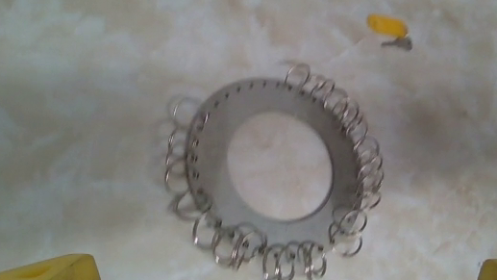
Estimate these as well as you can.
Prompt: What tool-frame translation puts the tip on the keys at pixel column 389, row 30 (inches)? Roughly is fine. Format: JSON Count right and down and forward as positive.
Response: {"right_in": 4, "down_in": 0, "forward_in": 13}

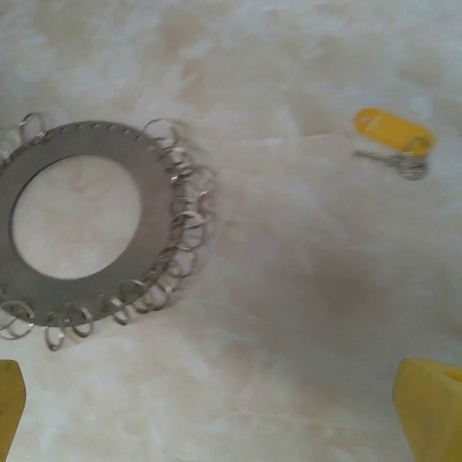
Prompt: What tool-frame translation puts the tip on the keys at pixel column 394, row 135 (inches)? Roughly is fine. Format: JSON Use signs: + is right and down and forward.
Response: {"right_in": 5, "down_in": -1, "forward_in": 7}

